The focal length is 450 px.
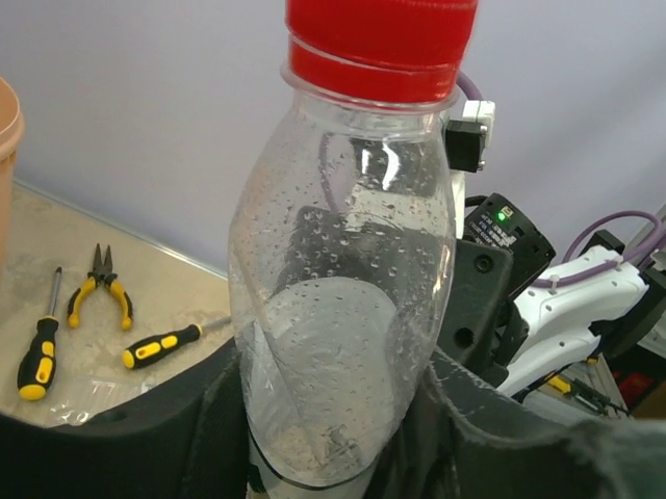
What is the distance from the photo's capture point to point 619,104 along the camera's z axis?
540 millimetres

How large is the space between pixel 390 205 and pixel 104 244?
2.230ft

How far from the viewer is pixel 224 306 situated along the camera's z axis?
66.6cm

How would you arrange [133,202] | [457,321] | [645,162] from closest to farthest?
[457,321] < [645,162] < [133,202]

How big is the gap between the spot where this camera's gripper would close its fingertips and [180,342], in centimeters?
45.0

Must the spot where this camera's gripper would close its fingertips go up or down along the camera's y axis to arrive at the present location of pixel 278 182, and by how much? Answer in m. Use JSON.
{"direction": "up", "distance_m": 0.037}

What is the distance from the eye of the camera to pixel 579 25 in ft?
1.665

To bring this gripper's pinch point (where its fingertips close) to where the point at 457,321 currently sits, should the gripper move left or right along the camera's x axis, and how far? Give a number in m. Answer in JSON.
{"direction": "right", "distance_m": 0.051}

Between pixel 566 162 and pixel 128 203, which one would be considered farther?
pixel 128 203

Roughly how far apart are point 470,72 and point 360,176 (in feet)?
1.794

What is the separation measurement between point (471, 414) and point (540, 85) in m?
0.569

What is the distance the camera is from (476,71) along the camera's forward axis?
55.0 centimetres

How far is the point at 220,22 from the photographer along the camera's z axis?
1.909 feet

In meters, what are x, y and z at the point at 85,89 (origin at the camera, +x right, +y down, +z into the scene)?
(-0.353, -0.229, 0.658)

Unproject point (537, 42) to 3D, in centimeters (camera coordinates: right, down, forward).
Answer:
(24.6, -24.9, 52.3)

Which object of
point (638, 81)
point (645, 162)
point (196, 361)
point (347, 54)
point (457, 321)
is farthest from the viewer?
point (645, 162)

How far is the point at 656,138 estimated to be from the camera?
0.554 meters

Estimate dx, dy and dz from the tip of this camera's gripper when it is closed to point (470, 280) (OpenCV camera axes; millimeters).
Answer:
(59, -12, 42)

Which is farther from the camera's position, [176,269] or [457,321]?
[176,269]

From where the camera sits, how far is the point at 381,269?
8.1 centimetres

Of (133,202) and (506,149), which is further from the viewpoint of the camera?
(133,202)

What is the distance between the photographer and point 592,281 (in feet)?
1.261

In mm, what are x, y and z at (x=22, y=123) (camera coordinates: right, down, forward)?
(-270, -110, 402)

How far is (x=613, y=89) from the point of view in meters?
0.534

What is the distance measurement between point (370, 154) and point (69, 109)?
0.744 m

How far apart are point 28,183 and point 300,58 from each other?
33.18 inches

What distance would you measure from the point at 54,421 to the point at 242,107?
0.609 meters
